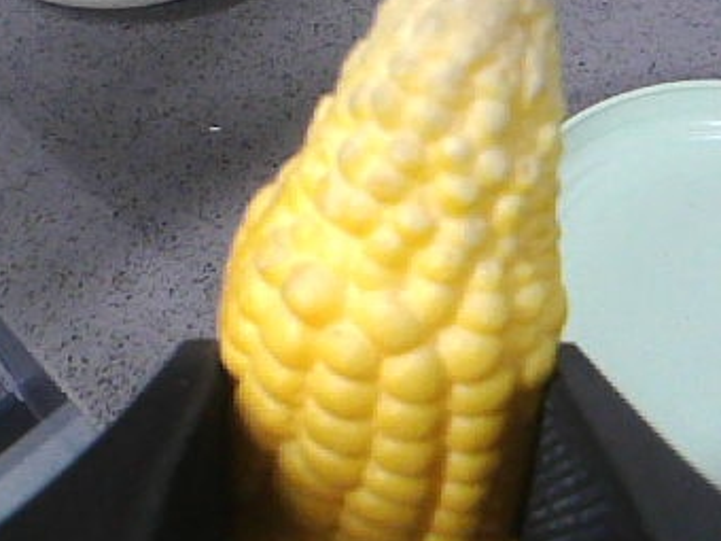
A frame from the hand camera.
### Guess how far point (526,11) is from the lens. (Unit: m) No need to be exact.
0.10 m.

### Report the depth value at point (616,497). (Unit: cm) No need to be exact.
9 cm.

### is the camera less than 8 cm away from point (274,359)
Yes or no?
No.

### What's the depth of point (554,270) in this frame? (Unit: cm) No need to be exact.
11 cm.

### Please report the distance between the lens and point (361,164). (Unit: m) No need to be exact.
0.10 m.

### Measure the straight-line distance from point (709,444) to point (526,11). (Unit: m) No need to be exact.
0.31 m.

